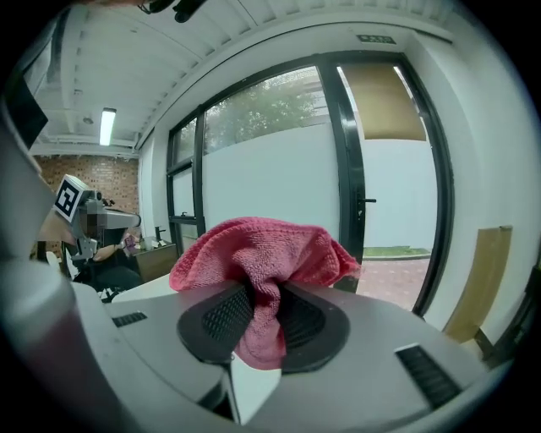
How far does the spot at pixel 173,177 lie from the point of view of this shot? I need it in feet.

approx. 6.2 ft

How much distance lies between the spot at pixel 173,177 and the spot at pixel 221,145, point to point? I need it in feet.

approx. 4.1 ft

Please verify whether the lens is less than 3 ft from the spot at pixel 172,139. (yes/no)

no

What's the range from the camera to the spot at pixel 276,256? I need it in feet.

approx. 0.3 ft

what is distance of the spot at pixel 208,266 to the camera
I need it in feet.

approx. 0.3 ft

